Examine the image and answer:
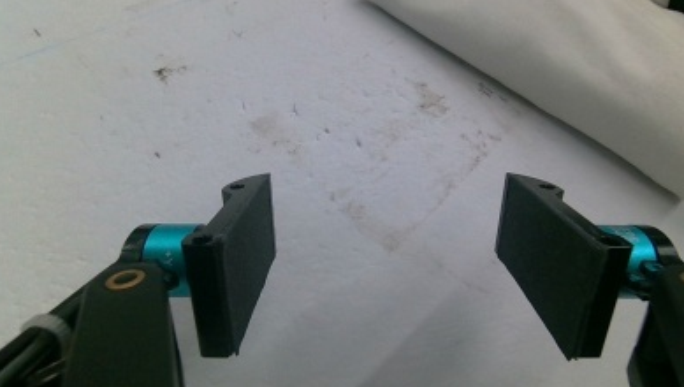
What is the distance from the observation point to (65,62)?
0.527ft

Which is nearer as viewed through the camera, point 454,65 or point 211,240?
point 211,240

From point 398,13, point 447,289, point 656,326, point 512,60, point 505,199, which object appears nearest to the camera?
point 656,326

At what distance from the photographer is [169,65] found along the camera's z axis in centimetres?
16.7

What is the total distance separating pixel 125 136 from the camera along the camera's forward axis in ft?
0.47

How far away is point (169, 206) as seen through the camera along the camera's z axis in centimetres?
12.9

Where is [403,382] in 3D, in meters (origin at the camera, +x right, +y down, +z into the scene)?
(0.017, 0.054, 0.107)

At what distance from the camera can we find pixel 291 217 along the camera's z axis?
0.13 metres

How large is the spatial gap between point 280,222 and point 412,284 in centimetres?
4.9

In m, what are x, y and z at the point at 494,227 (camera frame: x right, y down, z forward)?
(0.057, 0.013, 0.141)

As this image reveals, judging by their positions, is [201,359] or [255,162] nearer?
[201,359]

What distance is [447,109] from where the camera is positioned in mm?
173

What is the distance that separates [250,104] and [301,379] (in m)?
0.11

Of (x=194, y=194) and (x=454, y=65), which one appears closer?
(x=194, y=194)

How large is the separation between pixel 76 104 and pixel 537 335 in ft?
0.61

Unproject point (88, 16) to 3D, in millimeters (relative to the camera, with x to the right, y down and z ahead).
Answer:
(-116, -81, 179)

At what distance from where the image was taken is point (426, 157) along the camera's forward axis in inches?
6.12

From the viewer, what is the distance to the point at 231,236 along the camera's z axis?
73mm

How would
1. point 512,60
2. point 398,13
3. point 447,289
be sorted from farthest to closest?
point 398,13, point 512,60, point 447,289

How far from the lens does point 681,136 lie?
149 millimetres

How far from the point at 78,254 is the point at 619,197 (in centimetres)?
20.1

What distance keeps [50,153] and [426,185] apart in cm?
13.5

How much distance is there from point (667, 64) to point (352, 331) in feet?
0.56
